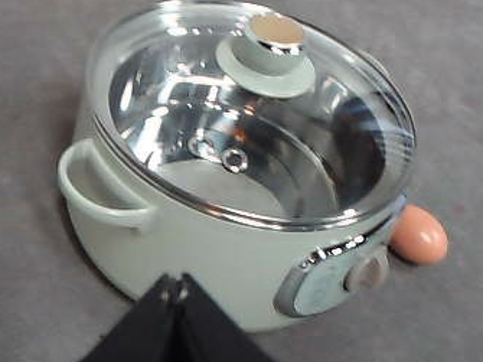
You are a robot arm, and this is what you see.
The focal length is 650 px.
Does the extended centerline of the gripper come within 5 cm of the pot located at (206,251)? No.
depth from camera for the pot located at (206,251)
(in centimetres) Around 39.4 cm.
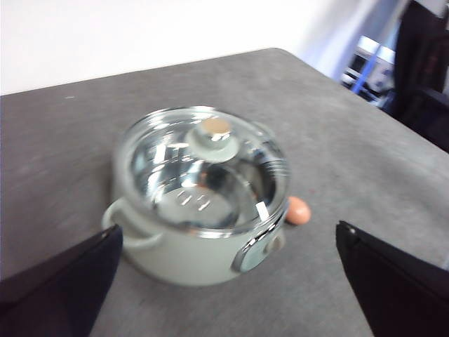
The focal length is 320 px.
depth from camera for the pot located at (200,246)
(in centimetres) Around 35.6 cm.
